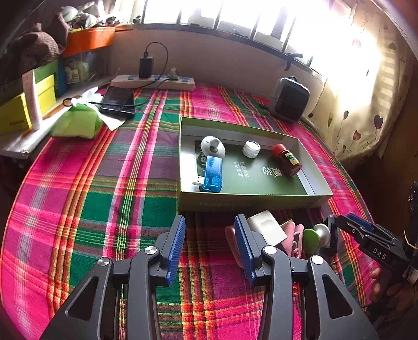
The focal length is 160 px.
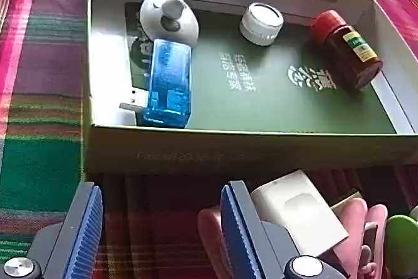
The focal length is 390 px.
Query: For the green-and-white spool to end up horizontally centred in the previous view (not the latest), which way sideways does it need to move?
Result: Left
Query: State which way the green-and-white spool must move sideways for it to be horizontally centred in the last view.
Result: Left
